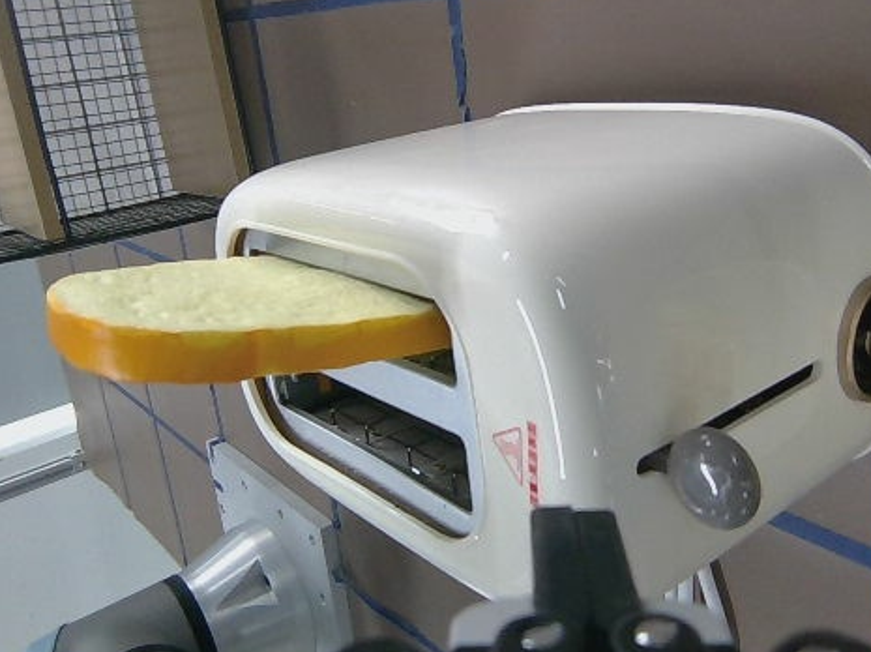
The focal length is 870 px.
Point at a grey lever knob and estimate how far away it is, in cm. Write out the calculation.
Position in the image: (712, 473)
Edges: (691, 430), (739, 525)
Span in pixels = √((739 - 691)² + (525 - 430)²) = 106 px
Actual span ≈ 2.4 cm
Distance from the camera = focal length × actual span / span in pixels = 870 × 2.4 / 106 = 19.7 cm
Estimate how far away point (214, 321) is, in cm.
23.4
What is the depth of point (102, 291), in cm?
26.2
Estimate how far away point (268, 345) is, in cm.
22.8
